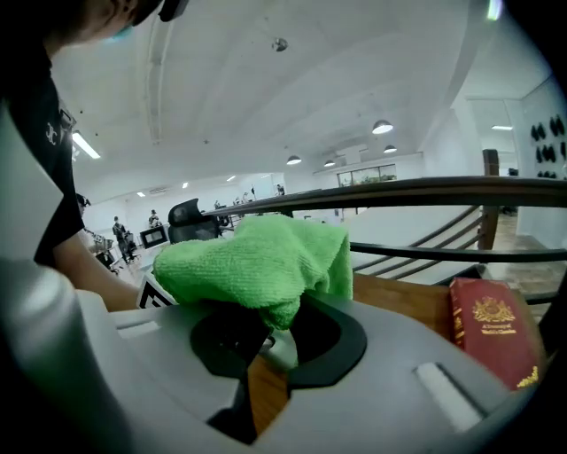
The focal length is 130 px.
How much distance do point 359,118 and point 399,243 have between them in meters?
4.33

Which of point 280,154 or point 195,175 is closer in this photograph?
point 195,175

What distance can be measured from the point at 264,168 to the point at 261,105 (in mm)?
2880

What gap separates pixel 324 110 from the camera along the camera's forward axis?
10.369ft

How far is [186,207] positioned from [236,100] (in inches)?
126.20

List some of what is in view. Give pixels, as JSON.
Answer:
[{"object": "cloth", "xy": [253, 262]}]

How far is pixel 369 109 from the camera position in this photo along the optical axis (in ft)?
9.47

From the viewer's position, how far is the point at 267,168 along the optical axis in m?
5.64

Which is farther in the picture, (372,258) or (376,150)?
(376,150)

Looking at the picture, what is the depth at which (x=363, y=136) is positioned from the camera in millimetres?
4395

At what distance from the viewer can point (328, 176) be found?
7014mm

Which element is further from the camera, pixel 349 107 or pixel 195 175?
pixel 195 175

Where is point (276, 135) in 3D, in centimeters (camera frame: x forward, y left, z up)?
(436.6, 29.4, 313.3)

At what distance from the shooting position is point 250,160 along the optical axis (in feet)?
16.06

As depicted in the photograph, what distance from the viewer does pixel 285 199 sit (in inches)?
24.99

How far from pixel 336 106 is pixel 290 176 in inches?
147.70

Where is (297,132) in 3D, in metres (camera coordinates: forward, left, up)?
(4.314, -0.448, 3.218)

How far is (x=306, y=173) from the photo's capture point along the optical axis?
6.72 metres
